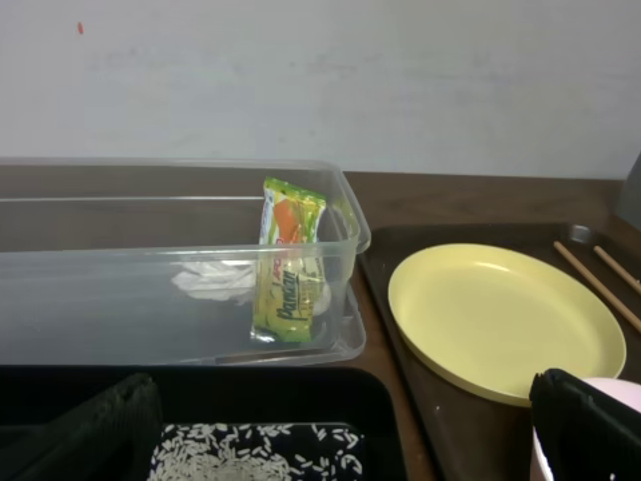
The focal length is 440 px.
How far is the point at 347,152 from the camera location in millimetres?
604

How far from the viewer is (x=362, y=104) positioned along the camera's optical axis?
572 mm

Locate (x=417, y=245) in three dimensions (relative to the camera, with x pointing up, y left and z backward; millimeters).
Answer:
(-5, -100, -444)

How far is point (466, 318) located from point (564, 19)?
1.432ft

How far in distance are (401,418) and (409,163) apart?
41.9 cm

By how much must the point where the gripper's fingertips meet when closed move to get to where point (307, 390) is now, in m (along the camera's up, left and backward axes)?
(-0.056, 0.011, -0.164)

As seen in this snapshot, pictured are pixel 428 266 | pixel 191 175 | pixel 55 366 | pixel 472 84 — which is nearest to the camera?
pixel 55 366

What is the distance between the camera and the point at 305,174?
1.193 feet

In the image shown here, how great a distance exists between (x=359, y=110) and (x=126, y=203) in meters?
0.335

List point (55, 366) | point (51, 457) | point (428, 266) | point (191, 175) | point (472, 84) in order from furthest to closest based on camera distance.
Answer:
point (472, 84)
point (428, 266)
point (191, 175)
point (55, 366)
point (51, 457)

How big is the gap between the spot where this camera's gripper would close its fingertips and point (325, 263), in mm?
180

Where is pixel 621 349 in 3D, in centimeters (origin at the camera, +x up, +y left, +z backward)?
(-8.2, -22.6, -31.1)

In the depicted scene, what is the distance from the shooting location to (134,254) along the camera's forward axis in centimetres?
24.4

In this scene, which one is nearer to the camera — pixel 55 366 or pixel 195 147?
pixel 55 366

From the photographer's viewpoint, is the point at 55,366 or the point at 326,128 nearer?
the point at 55,366

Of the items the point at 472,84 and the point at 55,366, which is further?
the point at 472,84

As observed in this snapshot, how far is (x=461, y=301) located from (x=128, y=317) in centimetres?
26.1

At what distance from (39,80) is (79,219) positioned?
0.925 feet

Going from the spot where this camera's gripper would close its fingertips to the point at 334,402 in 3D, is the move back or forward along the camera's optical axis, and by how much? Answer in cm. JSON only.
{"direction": "forward", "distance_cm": 16.7}

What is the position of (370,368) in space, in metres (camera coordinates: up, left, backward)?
(-0.091, -0.036, -0.309)

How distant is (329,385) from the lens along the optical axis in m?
0.257

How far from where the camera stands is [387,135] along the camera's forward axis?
1.956 feet

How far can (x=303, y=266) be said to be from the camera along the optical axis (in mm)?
273

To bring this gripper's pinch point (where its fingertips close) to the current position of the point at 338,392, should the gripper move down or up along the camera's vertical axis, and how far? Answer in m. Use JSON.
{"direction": "down", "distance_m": 0.057}

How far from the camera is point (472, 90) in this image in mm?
572

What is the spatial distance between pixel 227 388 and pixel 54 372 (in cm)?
9.4

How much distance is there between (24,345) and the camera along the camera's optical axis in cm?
27.0
